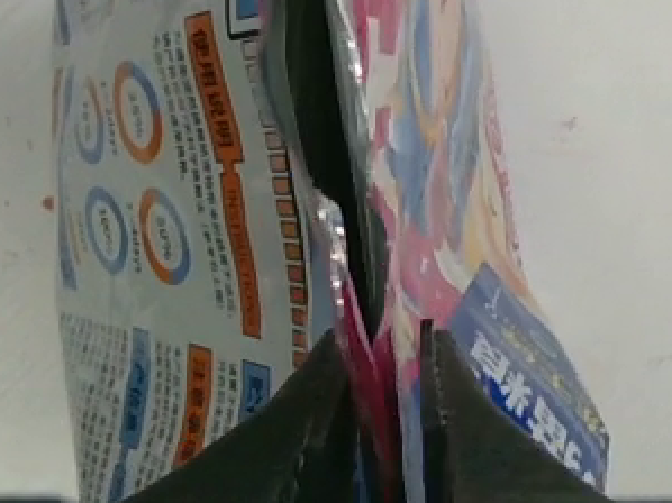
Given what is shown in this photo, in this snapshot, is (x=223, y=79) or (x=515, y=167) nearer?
(x=223, y=79)

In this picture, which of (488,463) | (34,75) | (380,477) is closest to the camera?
(488,463)

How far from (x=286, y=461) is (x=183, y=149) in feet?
0.400

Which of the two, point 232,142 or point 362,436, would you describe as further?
point 232,142

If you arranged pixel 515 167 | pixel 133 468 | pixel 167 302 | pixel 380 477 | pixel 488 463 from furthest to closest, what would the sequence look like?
pixel 515 167, pixel 133 468, pixel 167 302, pixel 380 477, pixel 488 463

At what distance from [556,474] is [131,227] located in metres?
0.171

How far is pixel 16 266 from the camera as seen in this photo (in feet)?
1.288

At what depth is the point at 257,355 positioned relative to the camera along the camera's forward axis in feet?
0.638

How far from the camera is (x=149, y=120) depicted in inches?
8.36

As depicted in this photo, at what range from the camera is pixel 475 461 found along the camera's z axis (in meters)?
0.089

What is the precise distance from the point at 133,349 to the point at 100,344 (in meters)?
0.025

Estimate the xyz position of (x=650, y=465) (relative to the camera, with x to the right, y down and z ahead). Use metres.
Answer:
(0.170, 0.116, 0.465)

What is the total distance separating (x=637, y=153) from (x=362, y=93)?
0.348 metres

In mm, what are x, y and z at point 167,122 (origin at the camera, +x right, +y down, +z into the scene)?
(-38, -29, 205)

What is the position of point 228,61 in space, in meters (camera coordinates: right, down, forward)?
(-0.021, -0.038, 0.176)

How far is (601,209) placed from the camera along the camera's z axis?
448 millimetres

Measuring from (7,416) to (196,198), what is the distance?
238 millimetres

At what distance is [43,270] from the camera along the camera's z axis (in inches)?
15.55

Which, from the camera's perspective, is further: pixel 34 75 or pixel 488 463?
pixel 34 75

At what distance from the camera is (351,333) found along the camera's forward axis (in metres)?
0.132

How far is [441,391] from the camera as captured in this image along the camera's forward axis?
111 mm

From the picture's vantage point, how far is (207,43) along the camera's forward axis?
0.181 metres

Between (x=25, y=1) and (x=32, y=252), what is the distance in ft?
0.352
